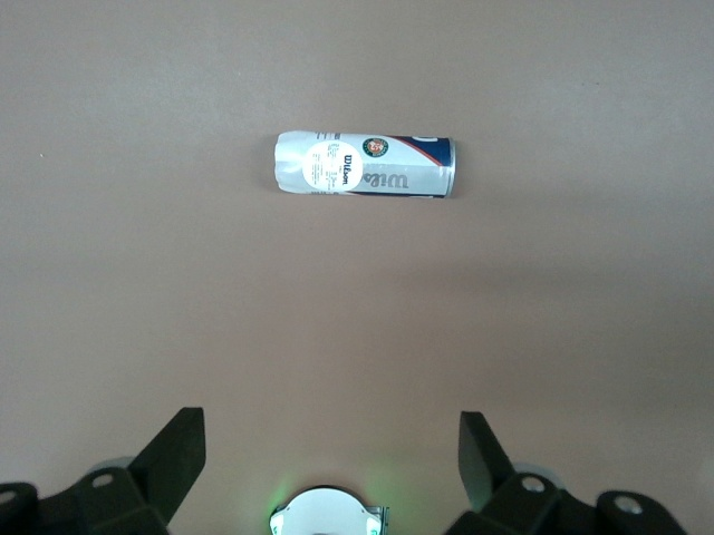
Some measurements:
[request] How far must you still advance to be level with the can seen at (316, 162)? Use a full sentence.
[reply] Ignoring sideways offset, the can seen at (316, 162) is ahead of the fingertips along the tool axis by 14.0 in.
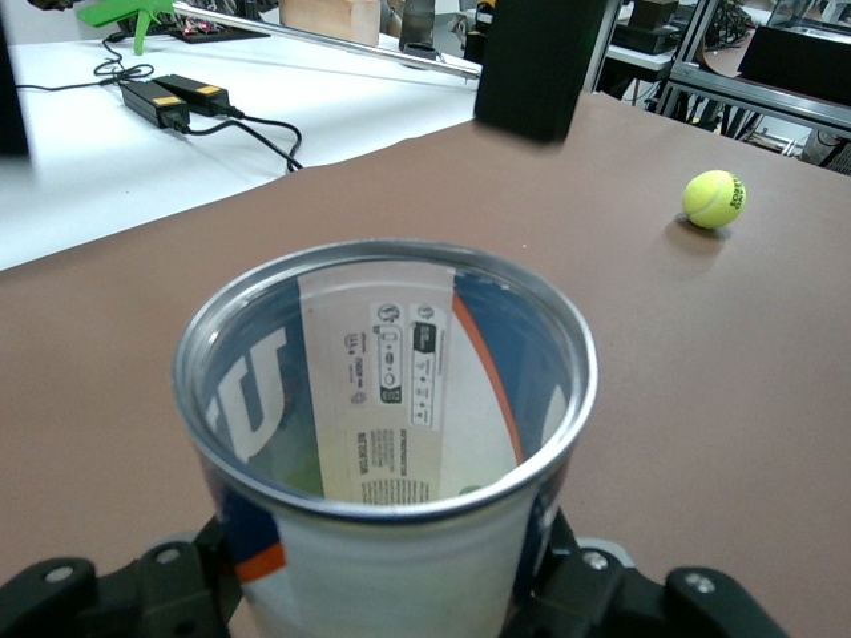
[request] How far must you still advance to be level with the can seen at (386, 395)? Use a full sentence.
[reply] Ignoring sideways offset, the can seen at (386, 395) is ahead of the fingertips along the tool axis by 0.6 in.
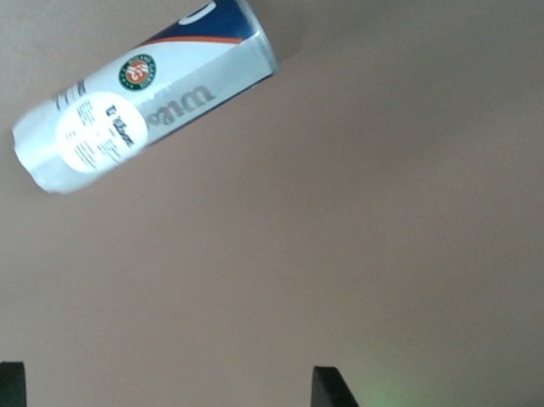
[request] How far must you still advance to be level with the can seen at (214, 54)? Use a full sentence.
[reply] Ignoring sideways offset, the can seen at (214, 54) is ahead of the fingertips along the tool axis by 8.0 in.
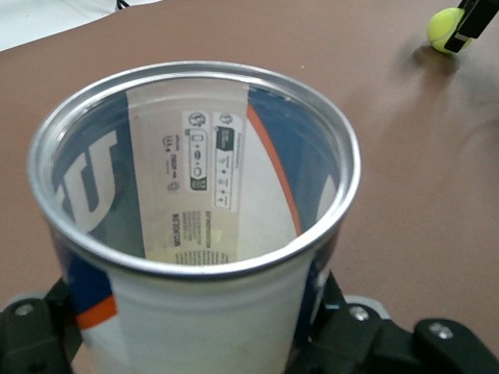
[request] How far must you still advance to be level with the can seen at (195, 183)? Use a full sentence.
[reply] Ignoring sideways offset, the can seen at (195, 183) is ahead of the fingertips along the tool axis by 0.2 in.
